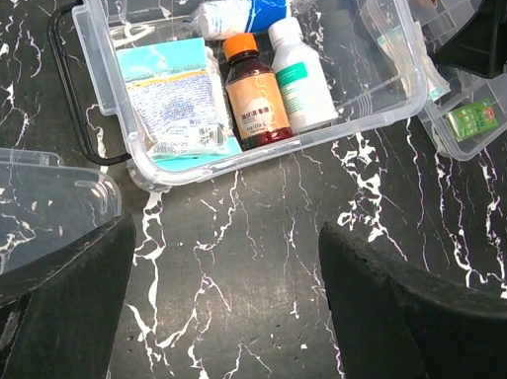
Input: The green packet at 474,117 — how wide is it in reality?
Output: 34 mm
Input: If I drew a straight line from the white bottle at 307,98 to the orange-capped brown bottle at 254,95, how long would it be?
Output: 49 mm
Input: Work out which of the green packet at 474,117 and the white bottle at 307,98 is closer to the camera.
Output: The white bottle
